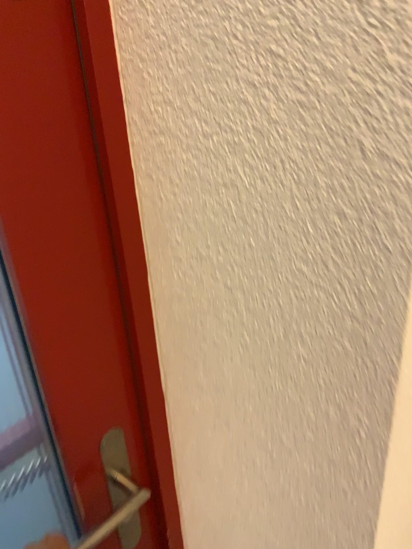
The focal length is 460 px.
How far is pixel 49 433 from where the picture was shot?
535 millimetres

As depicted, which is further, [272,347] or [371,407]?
[272,347]

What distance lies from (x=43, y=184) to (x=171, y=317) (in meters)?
0.21

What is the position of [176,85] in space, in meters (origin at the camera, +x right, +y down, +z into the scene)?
(-0.03, -0.16, 0.42)

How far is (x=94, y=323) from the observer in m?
0.55

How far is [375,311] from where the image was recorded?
0.35m

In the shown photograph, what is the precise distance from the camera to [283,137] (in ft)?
1.18

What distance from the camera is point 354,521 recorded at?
45cm

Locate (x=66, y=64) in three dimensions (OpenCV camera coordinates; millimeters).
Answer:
(-133, -197, 444)

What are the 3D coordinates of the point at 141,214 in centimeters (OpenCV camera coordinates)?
(-7, -6, 52)

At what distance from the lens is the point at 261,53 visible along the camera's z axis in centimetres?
34

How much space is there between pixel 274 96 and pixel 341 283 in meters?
0.15

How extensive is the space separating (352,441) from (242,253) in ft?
0.65

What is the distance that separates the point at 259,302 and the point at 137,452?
343mm

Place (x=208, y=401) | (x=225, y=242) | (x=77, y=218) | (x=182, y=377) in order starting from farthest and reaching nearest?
1. (x=182, y=377)
2. (x=208, y=401)
3. (x=77, y=218)
4. (x=225, y=242)

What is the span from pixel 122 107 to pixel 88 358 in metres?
0.29

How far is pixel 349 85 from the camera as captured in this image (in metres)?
0.31

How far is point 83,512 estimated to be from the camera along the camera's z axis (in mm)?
598

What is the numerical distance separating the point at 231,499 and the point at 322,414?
24cm

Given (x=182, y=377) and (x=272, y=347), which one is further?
(x=182, y=377)

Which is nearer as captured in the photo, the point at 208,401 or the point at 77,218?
the point at 77,218

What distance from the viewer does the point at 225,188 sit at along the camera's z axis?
42 cm

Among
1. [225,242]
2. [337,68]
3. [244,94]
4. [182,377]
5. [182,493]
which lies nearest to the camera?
[337,68]
